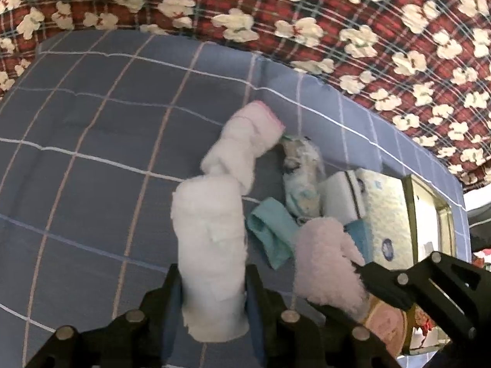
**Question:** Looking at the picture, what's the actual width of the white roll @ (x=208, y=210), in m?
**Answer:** Roughly 0.032 m

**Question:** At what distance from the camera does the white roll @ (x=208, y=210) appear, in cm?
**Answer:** Roughly 10.5 cm

